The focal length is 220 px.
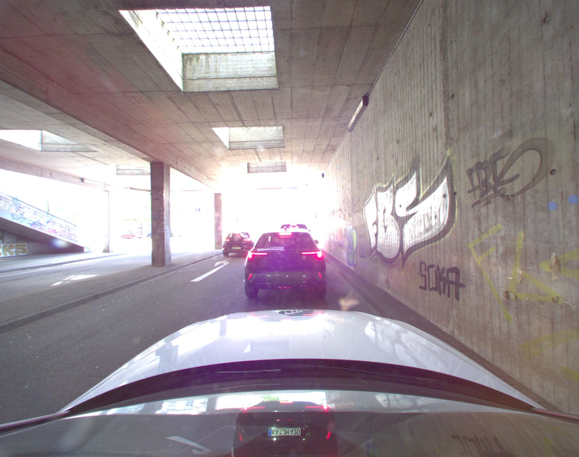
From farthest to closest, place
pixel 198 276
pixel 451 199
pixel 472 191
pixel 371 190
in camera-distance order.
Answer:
pixel 198 276
pixel 371 190
pixel 451 199
pixel 472 191

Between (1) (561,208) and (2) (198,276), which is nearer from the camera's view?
(1) (561,208)

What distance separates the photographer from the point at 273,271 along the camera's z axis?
14.1ft

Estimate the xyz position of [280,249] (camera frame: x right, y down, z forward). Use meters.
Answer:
(-0.27, 0.44, 4.46)

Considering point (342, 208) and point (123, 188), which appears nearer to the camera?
point (342, 208)

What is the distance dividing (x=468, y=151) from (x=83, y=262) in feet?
52.7

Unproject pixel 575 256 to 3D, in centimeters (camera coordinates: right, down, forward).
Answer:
(206, 21, 158)

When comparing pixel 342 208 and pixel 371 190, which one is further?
pixel 342 208

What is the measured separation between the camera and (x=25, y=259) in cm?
1213

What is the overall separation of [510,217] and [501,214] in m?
0.09

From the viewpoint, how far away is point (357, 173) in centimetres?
676

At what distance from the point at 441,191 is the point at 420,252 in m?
1.03

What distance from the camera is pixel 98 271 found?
8.13 m

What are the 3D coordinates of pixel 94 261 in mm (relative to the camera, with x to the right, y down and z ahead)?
(-10892, 1832, 11860)

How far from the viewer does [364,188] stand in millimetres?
6144

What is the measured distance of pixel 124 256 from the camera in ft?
45.4

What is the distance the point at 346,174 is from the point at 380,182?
3234 mm

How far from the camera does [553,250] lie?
5.62ft

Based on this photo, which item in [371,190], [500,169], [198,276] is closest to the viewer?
[500,169]

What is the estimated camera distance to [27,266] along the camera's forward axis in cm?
1021

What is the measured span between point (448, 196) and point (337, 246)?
7.27 m

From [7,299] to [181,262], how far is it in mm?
4869

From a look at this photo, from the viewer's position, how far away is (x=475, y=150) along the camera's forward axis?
7.93ft
